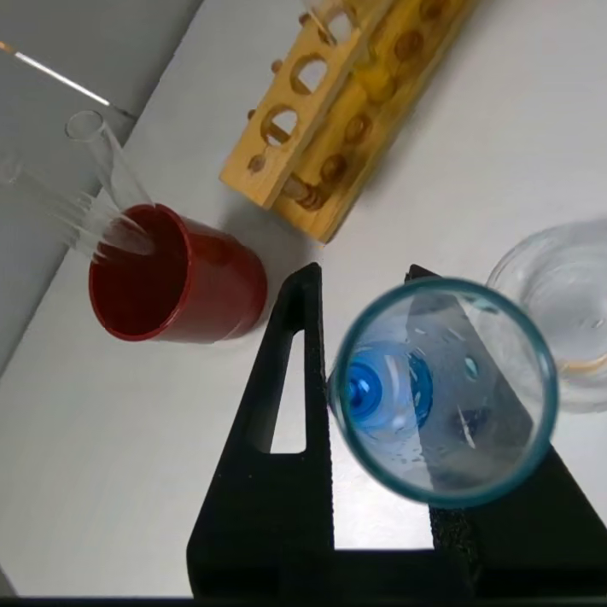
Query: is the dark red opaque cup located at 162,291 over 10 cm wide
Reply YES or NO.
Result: NO
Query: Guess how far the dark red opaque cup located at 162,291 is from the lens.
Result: Around 36.6 cm
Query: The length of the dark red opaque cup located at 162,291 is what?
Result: Around 11.0 cm
